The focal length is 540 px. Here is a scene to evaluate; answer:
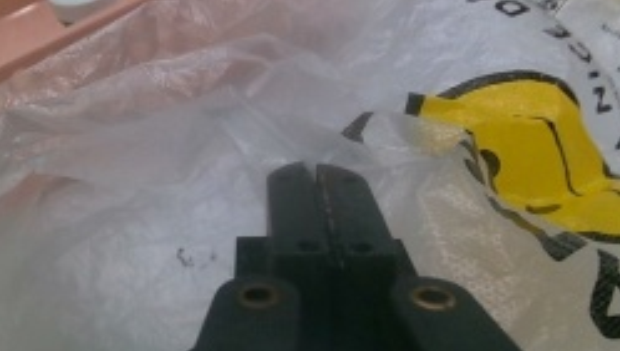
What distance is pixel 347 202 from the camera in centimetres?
9.6

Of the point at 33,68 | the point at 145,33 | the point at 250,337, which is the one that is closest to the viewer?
the point at 250,337

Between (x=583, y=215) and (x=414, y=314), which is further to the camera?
(x=583, y=215)

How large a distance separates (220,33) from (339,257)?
0.24m

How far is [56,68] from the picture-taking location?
0.773 ft

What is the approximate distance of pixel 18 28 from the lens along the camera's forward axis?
0.39 metres

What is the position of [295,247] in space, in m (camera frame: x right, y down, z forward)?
(-0.002, 0.011, 0.081)

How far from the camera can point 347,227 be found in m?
0.09

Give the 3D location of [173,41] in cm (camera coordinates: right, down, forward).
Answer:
(-7.1, -7.0, 27.6)

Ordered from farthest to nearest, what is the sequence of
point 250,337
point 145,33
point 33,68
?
point 145,33, point 33,68, point 250,337

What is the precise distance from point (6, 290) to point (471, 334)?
23.1 centimetres

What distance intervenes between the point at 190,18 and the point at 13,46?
0.18m

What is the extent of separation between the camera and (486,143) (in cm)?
24.0

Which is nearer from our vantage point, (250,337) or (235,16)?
(250,337)

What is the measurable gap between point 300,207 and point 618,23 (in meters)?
0.29

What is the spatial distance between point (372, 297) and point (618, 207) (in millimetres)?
199

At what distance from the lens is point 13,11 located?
0.40m

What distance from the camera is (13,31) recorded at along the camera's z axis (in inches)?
15.02

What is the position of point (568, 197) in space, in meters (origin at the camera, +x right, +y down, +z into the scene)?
(0.110, 0.010, 0.241)

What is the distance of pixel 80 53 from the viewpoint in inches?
9.51

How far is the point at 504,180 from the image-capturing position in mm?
239

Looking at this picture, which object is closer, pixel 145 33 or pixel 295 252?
pixel 295 252
